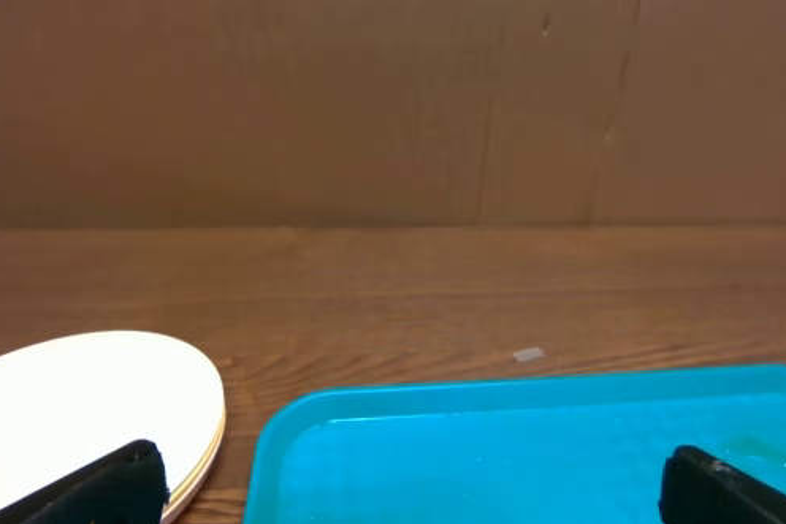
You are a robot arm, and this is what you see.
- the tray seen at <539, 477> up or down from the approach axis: down
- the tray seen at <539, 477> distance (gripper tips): 0.23 m
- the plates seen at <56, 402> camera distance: 0.33 m
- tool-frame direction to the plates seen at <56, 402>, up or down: down
